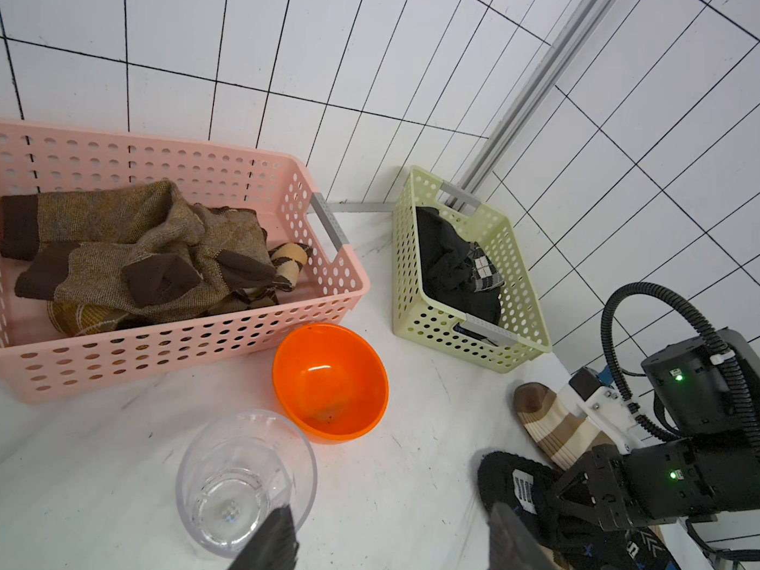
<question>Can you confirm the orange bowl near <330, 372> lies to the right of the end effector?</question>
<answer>No</answer>
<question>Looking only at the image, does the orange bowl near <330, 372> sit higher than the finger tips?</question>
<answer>Yes</answer>
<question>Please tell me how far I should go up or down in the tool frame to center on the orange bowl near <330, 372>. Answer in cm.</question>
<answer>down: 13.3</answer>
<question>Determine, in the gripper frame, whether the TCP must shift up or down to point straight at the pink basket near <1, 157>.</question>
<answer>up</answer>
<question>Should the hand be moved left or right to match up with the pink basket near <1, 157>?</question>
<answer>left</answer>
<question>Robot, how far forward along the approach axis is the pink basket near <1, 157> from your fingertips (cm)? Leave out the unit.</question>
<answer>26.8</answer>
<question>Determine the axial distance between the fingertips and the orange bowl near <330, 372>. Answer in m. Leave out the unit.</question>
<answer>0.248</answer>
